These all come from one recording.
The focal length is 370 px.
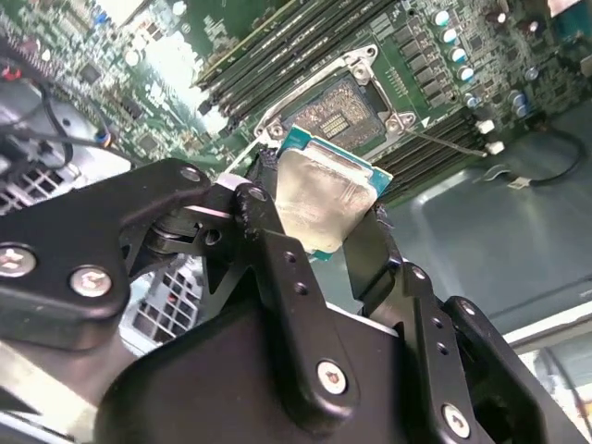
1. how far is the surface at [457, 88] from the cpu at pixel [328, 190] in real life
about 168 millimeters
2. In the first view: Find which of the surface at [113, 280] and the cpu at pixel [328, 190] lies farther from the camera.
the cpu at pixel [328, 190]
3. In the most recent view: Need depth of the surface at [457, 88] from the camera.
about 254 millimeters
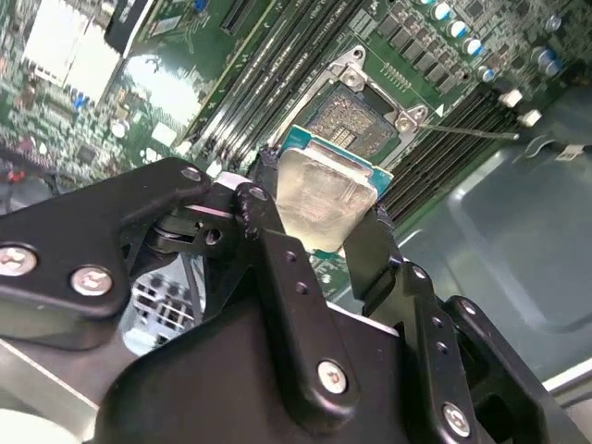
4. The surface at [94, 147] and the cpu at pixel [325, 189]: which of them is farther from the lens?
the surface at [94, 147]
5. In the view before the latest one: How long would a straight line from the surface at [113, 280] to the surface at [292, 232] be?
about 98 millimeters
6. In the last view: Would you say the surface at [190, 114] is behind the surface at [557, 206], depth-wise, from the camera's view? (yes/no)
yes
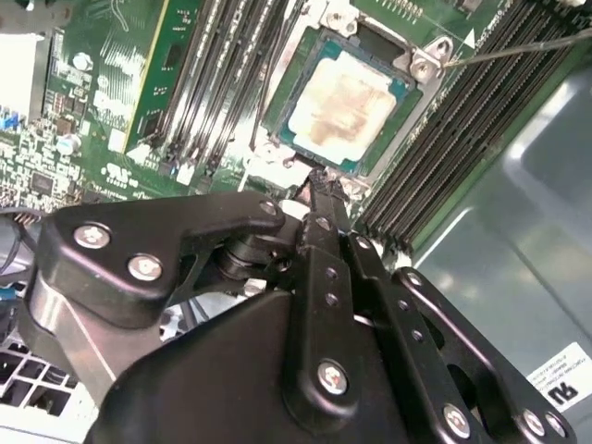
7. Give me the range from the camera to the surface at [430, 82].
about 177 millimeters
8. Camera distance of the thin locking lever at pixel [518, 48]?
about 129 millimeters
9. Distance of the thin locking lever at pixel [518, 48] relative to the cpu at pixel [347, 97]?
about 71 millimeters
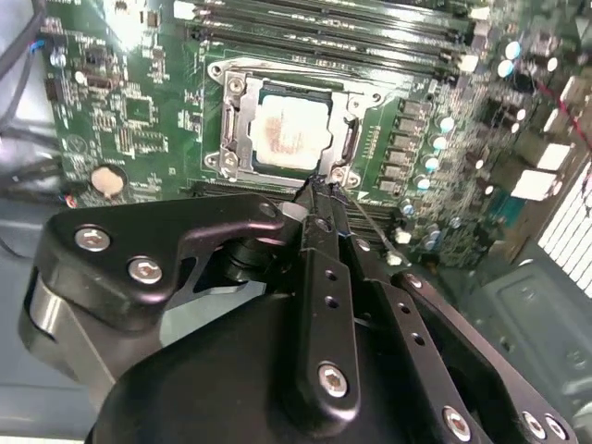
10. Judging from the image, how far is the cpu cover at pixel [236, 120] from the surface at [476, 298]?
about 191 millimeters
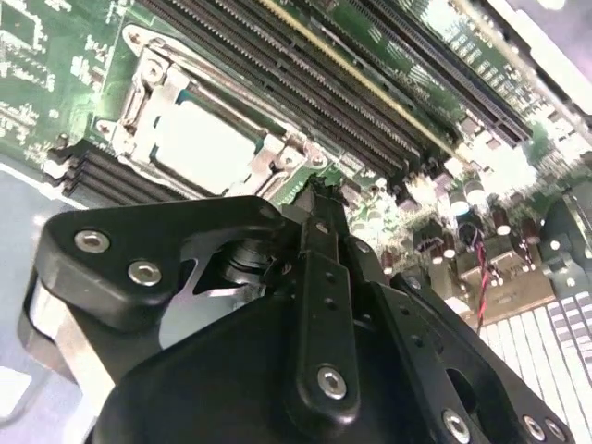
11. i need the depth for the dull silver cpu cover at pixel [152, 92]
about 161 millimeters
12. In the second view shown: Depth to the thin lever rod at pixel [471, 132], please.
about 242 millimeters
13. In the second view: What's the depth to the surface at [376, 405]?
about 69 millimeters
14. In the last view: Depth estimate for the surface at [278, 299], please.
about 85 millimeters
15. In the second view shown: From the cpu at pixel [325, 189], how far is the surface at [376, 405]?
about 88 millimeters
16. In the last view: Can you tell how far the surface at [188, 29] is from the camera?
about 141 millimeters
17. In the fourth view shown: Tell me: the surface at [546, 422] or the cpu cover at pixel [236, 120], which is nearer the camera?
the surface at [546, 422]
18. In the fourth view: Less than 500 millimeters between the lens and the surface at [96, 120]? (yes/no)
yes
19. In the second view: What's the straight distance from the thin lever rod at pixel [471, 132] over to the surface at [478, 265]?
about 89 millimeters
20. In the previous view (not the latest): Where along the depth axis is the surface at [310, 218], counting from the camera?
about 123 millimeters
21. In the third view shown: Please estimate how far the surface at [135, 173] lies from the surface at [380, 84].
about 139 millimeters
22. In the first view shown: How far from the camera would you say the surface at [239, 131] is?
about 272 millimeters
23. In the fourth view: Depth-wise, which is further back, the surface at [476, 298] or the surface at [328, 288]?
the surface at [476, 298]
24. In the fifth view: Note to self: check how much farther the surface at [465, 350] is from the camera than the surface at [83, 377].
about 27 millimeters
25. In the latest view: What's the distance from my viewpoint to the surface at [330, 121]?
about 158 millimeters
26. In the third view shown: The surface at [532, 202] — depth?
about 171 millimeters
